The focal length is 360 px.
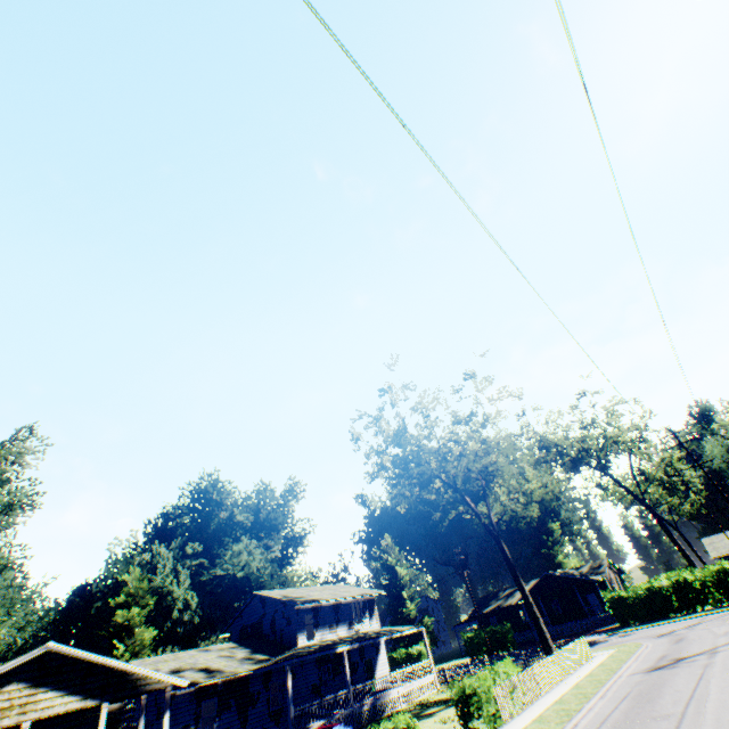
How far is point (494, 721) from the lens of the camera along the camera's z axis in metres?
16.2

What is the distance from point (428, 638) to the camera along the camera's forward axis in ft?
178

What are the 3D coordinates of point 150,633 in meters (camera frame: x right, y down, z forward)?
(-21.00, 26.49, 35.84)

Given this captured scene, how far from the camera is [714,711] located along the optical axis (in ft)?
38.2

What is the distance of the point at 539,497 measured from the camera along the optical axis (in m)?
71.2

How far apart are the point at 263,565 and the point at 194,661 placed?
19.0 metres

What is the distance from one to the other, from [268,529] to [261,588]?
8.76 metres

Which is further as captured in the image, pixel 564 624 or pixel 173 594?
pixel 564 624

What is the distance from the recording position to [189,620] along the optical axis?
133ft

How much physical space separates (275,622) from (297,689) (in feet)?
18.3

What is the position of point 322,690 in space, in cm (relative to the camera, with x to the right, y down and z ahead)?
(-326, 2559, 2858)

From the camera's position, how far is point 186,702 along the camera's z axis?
22375 millimetres

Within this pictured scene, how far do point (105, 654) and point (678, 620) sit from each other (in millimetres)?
57616

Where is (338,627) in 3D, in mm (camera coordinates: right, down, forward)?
(-2294, 23500, 32625)

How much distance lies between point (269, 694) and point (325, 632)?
6512 mm

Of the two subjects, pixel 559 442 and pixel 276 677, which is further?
pixel 559 442

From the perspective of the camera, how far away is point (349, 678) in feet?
83.3

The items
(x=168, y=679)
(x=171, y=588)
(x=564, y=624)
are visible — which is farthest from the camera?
(x=564, y=624)

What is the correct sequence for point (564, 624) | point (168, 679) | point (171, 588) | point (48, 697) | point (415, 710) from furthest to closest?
point (564, 624), point (171, 588), point (415, 710), point (168, 679), point (48, 697)

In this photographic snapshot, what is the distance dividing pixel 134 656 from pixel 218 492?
764 inches

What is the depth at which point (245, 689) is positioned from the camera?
81.8 ft

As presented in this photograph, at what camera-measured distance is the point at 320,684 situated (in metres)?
28.7

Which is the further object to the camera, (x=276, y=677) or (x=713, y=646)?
(x=276, y=677)
